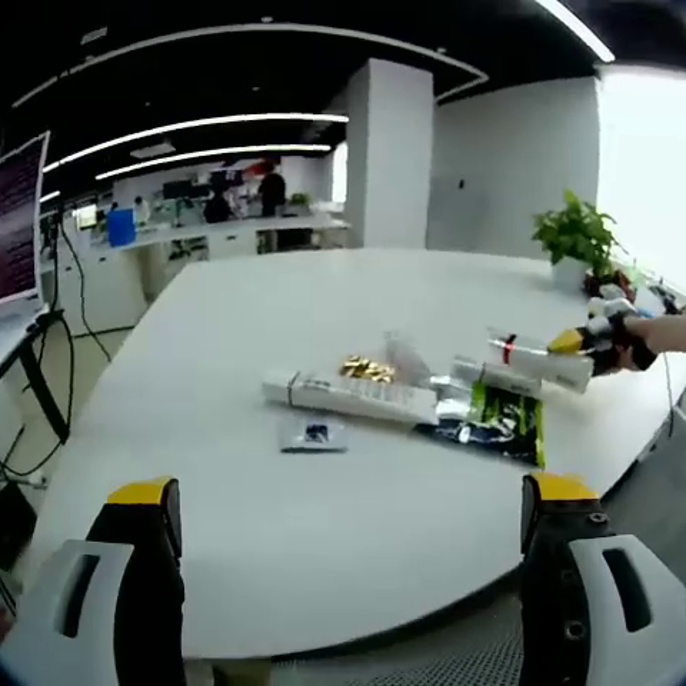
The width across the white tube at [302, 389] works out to 4 centimetres.
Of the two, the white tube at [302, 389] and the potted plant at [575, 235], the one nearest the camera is the white tube.
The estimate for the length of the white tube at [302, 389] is 18 centimetres.
